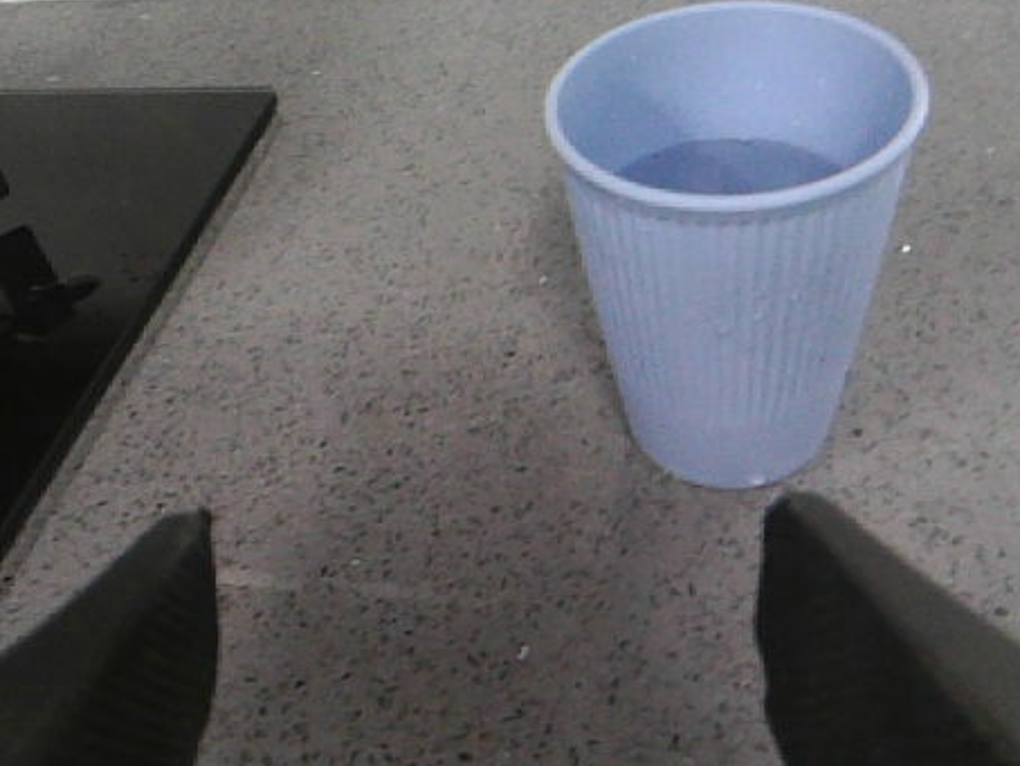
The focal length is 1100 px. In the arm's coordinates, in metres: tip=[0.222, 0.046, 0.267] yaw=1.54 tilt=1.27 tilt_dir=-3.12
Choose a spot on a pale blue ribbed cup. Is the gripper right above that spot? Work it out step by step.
Pale blue ribbed cup: at (738, 239)
Spot straight below the gripper: below the picture
Offset right in the picture ≈ 0.044 m
Offset up in the picture ≈ 0.106 m
Picture right, in the arm's axes = (cos(yaw), sin(yaw)) = (cos(1.54), sin(1.54)) = (0.031, 1.000)
Picture up, in the arm's axes = (-sin(yaw), cos(yaw)) = (-1.000, 0.031)
Move = offset right × picture right + offset up × picture up = 0.044 × (0.031, 1.000) + 0.106 × (-1.000, 0.031) = (-0.105, 0.047) m
New position = tip + move = (0.222, 0.046) + (-0.105, 0.047) = (0.117, 0.093) m
Length of the move = √((-0.105)² + 0.047²) = 0.115 m
Lined up (within 0.02 m)? 0.115 ≥ 0.02, so no
